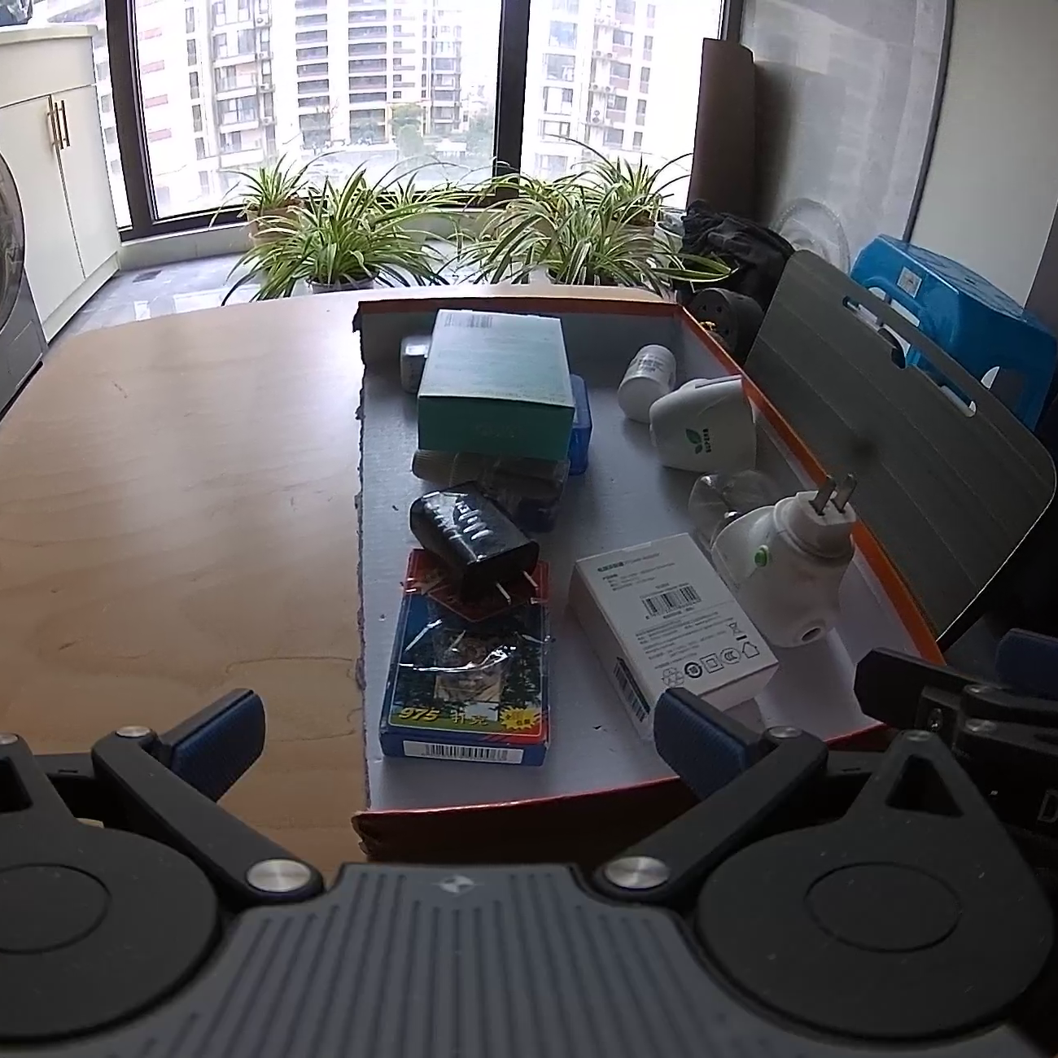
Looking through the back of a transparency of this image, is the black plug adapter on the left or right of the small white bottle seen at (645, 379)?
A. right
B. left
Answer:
A. right
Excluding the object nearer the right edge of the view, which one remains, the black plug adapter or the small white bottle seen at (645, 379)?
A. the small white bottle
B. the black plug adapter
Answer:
B. the black plug adapter
